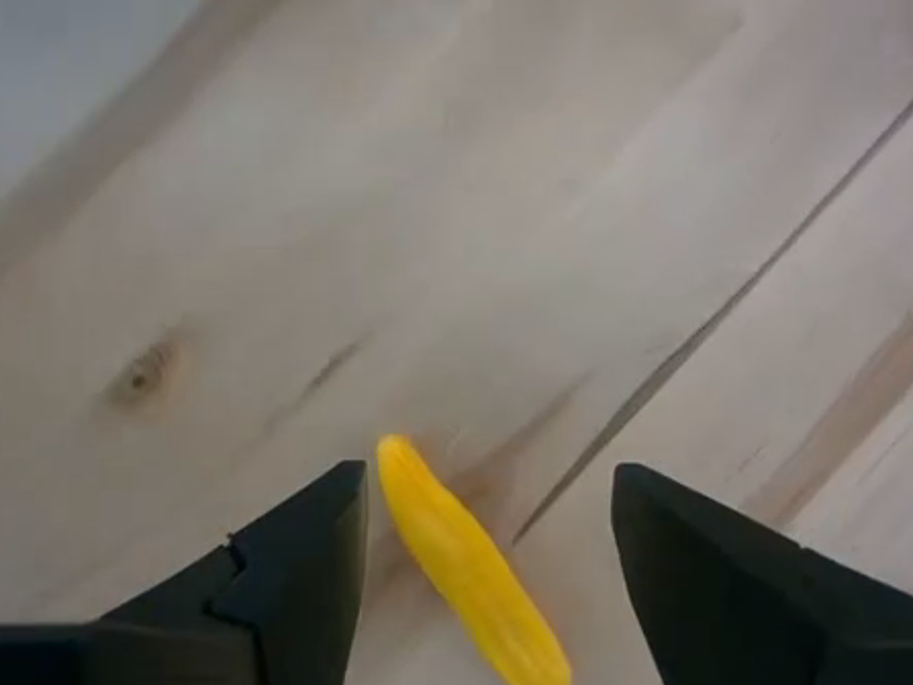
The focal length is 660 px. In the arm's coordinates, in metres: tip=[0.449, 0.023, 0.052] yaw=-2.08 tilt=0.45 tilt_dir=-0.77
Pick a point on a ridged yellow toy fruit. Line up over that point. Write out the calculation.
Ridged yellow toy fruit: at (448, 540)
Where the gripper would land: (458, 475)
Error right in the picture ≈ -0.003 m
Error up in the picture ≈ -0.012 m
Picture right, in the arm's axes = (cos(yaw), sin(yaw)) = (cos(-2.08), sin(-2.08)) = (-0.487, -0.873)
Picture up, in the arm's axes = (-sin(yaw), cos(yaw)) = (0.873, -0.487)
Move = error right × picture right + error up × picture up = -0.003 × (-0.487, -0.873) + (-0.012) × (0.873, -0.487) = (-0.009, 0.008) m
New position = tip + move = (0.449, 0.023) + (-0.009, 0.008) = (0.440, 0.031) m
Length of the move = √((-0.009)² + 0.008²) = 0.012 m
Lined up before moving (within 0.02 m)? 0.012 < 0.02, so yes
